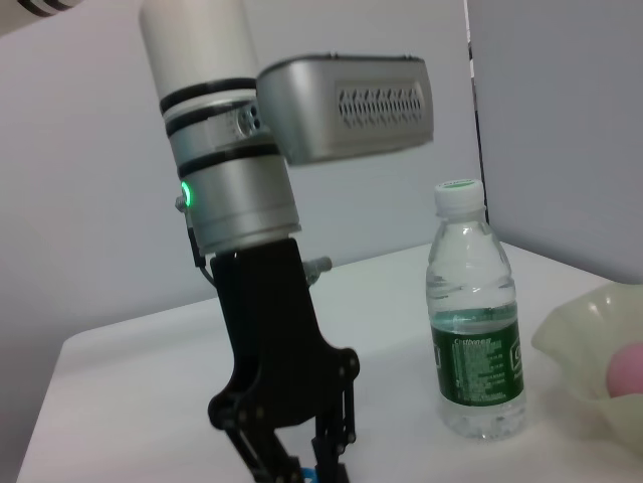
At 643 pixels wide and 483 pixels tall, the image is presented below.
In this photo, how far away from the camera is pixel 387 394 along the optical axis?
0.505 m

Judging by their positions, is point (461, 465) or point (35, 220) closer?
point (461, 465)

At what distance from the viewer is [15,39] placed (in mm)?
719

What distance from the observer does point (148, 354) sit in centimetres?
67.5

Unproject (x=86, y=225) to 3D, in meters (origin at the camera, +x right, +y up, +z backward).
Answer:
(-0.309, 0.022, -0.786)

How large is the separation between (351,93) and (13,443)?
782 mm

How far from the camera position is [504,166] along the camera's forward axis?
2.778 ft

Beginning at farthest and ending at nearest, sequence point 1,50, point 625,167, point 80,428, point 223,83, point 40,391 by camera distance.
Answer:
point 40,391, point 1,50, point 625,167, point 80,428, point 223,83

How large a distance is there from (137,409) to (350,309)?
0.258m

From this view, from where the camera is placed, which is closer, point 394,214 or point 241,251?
point 241,251

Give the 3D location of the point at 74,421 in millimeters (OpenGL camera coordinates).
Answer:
(-228, -160, -552)

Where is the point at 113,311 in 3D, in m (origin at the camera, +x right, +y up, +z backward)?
(-0.288, -0.091, -0.819)

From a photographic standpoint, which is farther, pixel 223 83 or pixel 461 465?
pixel 461 465

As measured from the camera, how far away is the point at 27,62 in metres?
0.728

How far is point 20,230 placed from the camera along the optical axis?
0.766m

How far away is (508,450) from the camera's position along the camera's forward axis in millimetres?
409

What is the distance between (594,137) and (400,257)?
305 mm

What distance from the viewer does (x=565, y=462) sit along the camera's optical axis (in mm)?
388

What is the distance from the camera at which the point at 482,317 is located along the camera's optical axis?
1.303 feet

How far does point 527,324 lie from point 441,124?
377mm

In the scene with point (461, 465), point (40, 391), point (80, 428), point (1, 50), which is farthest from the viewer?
point (40, 391)

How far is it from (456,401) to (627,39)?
0.394 meters

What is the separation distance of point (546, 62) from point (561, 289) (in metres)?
0.261
